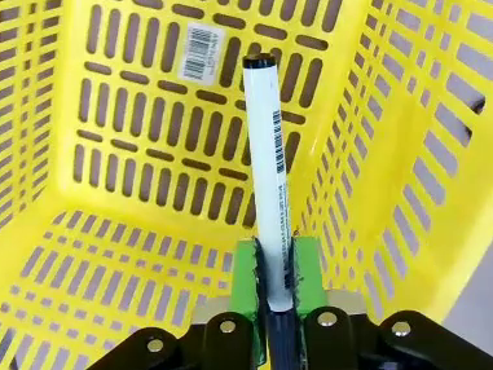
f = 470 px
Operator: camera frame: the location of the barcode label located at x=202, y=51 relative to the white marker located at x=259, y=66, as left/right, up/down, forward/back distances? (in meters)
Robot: 0.033 to the left, then 0.033 up, then 0.181 forward
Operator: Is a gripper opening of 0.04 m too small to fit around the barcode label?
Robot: no
